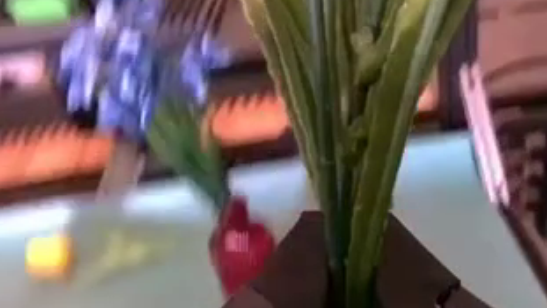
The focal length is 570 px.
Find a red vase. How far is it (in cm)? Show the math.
Position in the image: (240, 245)
Edge pixels: (213, 261), (260, 225)
Span in the image = √((260 − 213)² + (261 − 225)²) = 59 px
True span ≈ 5.1 cm
Distance from the camera = focal length × true span ÷ span in the image = 570 × 5.1 ÷ 59 = 49.3 cm
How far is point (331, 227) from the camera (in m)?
0.096
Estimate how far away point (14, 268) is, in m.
0.629
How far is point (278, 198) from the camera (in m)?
0.654
